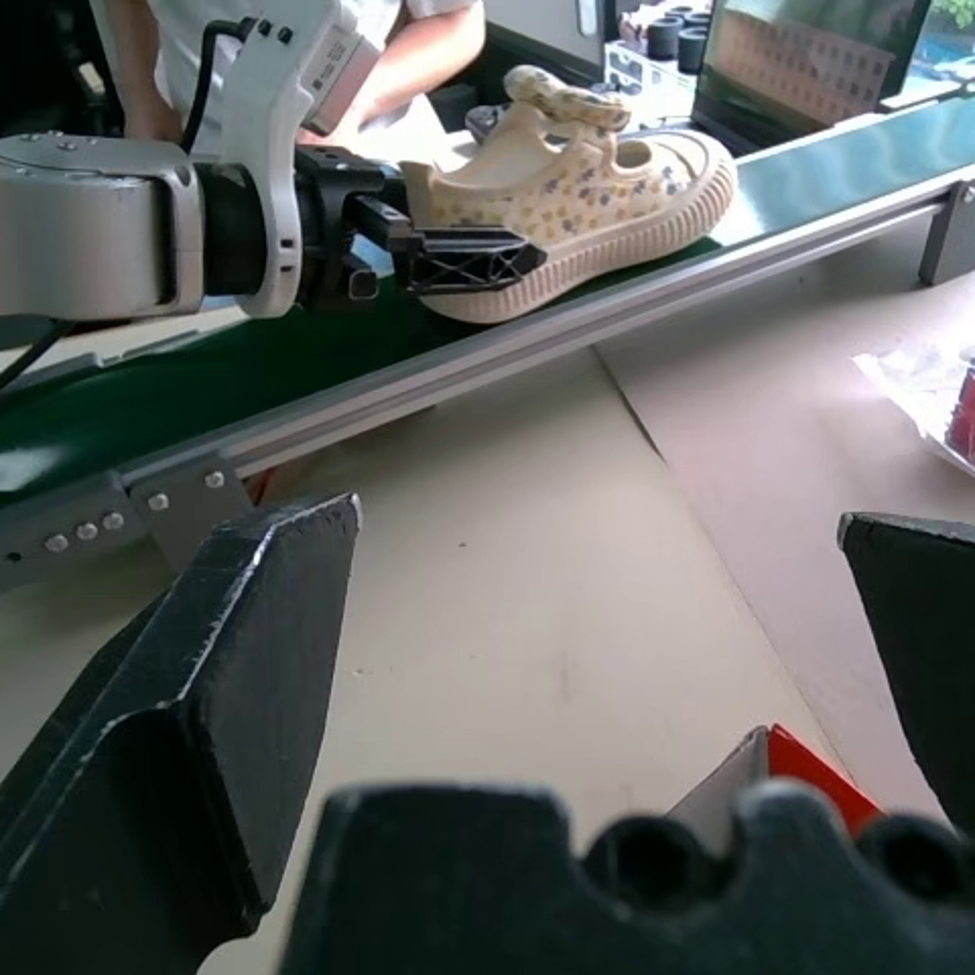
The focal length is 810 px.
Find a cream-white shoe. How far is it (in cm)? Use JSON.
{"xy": [608, 202], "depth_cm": 37.5}
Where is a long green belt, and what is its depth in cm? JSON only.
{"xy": [72, 427], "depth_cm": 32.7}
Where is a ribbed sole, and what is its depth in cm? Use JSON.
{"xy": [659, 234], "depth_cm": 39.0}
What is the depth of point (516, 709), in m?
0.294
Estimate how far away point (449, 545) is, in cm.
35.9
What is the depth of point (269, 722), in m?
0.070
